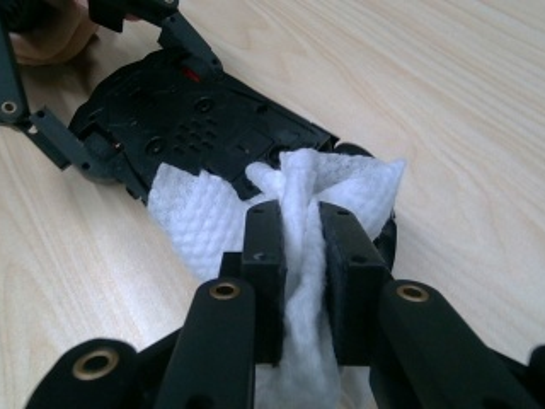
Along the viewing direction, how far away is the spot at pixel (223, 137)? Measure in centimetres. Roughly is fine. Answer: 15 cm
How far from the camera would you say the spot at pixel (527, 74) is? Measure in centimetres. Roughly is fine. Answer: 20 cm
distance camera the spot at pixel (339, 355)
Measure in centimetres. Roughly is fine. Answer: 8 cm
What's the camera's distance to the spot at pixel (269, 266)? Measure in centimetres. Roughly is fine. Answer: 7 cm
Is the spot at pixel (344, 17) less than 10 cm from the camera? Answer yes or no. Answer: No
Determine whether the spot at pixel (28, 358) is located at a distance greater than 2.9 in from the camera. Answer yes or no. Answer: Yes
